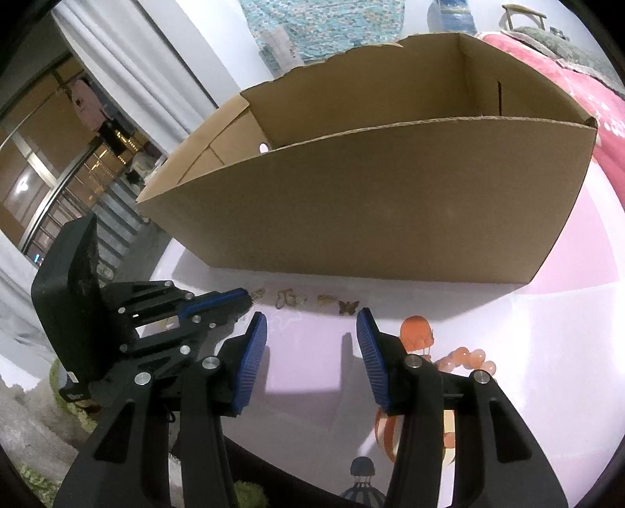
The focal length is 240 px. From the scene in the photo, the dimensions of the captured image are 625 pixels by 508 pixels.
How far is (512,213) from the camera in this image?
70 millimetres

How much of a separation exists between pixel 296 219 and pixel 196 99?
1838 millimetres

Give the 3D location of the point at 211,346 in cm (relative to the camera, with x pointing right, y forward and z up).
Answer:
(-8.7, 18.9, -7.8)

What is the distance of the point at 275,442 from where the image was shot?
0.125 meters

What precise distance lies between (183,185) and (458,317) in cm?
17.7

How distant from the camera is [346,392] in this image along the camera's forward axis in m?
0.128

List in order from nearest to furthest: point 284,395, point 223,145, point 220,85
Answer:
point 284,395 < point 223,145 < point 220,85

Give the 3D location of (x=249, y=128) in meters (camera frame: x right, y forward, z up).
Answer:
(-0.083, 0.290, 0.179)

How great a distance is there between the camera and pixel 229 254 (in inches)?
7.69

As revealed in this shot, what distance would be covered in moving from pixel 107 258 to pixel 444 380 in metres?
2.621

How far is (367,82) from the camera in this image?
213 mm

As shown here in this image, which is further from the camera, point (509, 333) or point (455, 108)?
point (455, 108)

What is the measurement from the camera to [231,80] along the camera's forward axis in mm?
1268

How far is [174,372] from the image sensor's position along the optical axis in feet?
0.397

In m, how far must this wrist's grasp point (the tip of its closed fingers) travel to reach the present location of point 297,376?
0.047

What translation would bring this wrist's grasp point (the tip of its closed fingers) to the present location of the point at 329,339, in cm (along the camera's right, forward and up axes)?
(1.2, 2.3, -1.7)

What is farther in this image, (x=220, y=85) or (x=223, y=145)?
(x=220, y=85)

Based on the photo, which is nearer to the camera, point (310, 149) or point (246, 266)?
point (310, 149)

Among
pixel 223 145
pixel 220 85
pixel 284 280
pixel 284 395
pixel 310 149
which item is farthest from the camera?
pixel 220 85

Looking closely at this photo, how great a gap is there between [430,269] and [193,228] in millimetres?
167

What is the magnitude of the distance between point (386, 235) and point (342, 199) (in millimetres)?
31

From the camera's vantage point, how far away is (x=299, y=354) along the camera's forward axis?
0.155 metres

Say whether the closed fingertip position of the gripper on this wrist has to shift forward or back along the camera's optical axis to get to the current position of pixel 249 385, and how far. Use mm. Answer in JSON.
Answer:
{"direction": "back", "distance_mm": 50}

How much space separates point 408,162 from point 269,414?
16.6 centimetres

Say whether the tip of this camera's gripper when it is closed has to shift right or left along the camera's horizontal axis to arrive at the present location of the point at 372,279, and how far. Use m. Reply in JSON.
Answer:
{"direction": "right", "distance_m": 0.042}

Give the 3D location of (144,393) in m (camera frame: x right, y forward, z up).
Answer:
(-0.052, 0.054, -0.043)

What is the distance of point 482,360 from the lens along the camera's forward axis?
0.326 feet
